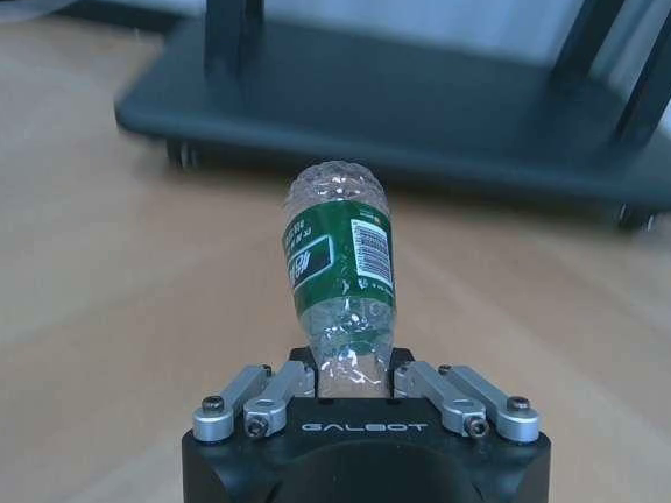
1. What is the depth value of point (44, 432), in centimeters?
28.0 centimeters
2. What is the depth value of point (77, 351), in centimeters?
32.7 centimeters
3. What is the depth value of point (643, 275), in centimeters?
52.5 centimeters
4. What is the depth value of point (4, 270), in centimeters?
37.0 centimeters
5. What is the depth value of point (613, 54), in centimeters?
79.5 centimeters
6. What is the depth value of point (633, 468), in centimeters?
33.7 centimeters
